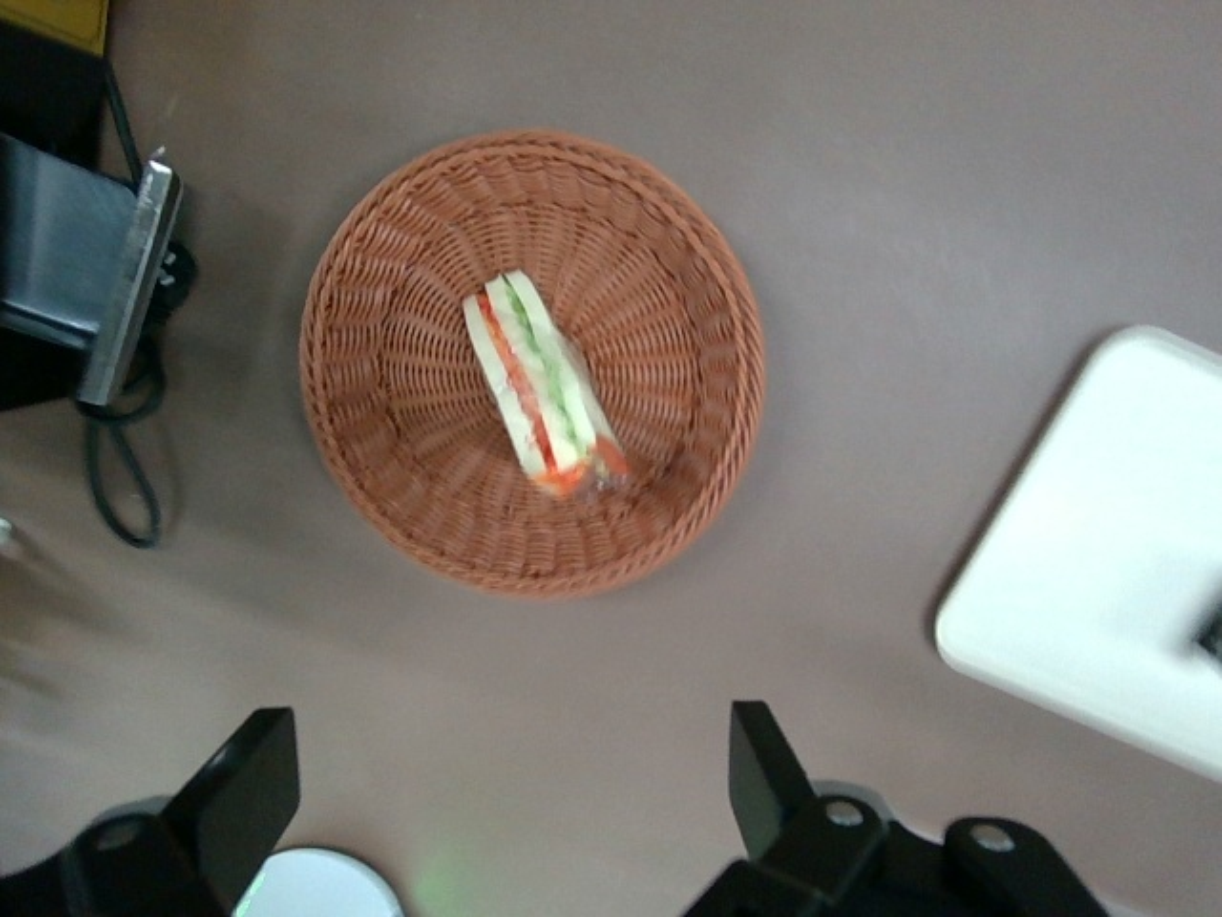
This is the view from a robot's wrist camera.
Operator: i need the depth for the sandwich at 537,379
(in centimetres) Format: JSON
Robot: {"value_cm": 43.0}
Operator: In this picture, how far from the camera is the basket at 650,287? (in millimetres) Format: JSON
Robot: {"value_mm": 491}
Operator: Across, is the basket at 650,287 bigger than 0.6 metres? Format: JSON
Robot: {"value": false}
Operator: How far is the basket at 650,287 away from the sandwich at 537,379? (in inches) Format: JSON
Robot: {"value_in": 4.5}
